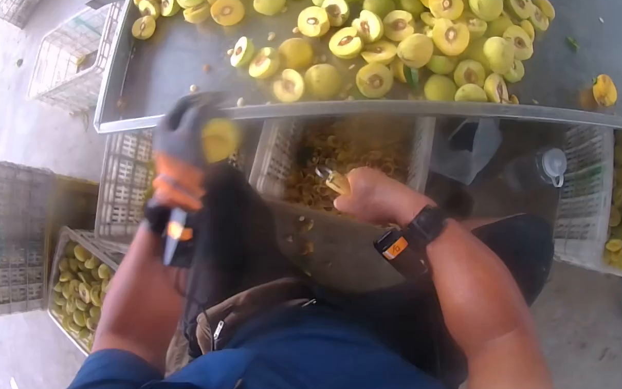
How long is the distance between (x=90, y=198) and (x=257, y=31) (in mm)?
866

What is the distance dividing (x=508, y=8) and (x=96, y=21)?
4.670 feet

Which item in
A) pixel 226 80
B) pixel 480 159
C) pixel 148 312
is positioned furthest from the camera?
pixel 480 159

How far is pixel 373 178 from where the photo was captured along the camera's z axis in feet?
1.479

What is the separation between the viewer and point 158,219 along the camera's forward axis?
34.3 cm

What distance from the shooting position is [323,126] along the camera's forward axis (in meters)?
0.942

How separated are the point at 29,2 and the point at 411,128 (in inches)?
110.33

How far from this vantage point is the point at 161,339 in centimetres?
34.5

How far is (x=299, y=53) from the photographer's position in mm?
515

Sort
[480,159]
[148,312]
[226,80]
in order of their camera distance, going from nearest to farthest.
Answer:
[148,312] → [226,80] → [480,159]

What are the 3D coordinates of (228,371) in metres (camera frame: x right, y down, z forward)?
(-0.064, 0.149, 0.230)

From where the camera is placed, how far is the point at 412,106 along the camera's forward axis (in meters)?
0.458

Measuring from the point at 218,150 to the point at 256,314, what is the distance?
0.842 feet

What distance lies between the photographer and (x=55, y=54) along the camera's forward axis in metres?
1.017

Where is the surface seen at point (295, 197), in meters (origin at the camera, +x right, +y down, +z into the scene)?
(-0.043, 0.010, 0.899)

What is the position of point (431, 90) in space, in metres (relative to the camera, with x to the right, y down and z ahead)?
(0.208, -0.171, 0.489)

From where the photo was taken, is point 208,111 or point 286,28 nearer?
point 208,111

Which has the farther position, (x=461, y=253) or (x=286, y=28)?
(x=286, y=28)

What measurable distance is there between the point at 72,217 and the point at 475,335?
117.7 cm

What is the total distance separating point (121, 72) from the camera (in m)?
0.591

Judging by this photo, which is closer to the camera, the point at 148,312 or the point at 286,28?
the point at 148,312

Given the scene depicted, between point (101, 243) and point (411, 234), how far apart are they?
77.3 cm

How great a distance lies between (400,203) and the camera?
410 millimetres
